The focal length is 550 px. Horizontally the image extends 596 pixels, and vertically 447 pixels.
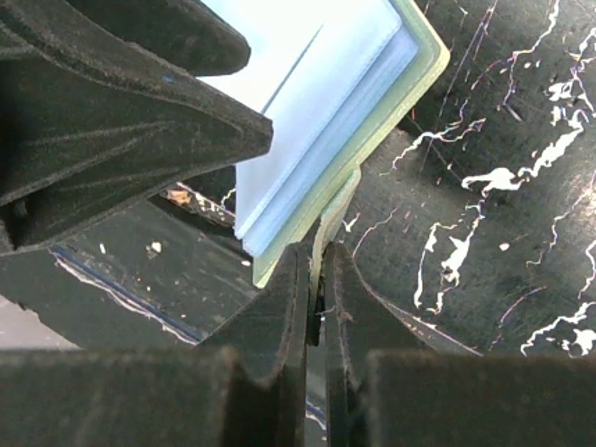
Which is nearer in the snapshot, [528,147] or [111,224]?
[528,147]

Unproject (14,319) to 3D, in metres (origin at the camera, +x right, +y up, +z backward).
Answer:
(-0.180, -0.061, -0.358)

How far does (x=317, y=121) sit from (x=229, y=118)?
0.03 m

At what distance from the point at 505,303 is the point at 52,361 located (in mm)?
231

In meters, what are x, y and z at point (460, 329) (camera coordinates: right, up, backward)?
(0.075, -0.049, -0.251)

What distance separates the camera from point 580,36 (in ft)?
0.62

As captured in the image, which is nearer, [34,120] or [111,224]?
[34,120]

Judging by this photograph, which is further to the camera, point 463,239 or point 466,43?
point 463,239

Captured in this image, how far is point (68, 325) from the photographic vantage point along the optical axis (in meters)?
0.34

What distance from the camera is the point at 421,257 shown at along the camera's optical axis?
24.4 centimetres

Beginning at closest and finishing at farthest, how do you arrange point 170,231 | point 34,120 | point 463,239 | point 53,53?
1. point 53,53
2. point 34,120
3. point 463,239
4. point 170,231

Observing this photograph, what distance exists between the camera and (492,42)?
0.652 ft

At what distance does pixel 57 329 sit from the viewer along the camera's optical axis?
0.35m

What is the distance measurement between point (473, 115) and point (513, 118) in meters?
0.01

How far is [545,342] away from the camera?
23.9cm

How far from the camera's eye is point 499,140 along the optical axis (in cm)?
21.2

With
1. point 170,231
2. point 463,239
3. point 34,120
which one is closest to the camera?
point 34,120

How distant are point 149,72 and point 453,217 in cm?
15.0

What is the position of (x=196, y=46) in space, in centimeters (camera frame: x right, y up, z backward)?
(-3.4, 6.0, -18.3)

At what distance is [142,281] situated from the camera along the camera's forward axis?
312 mm

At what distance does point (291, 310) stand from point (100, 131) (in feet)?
0.23

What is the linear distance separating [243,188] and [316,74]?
0.161 feet

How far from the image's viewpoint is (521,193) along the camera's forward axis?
0.712ft
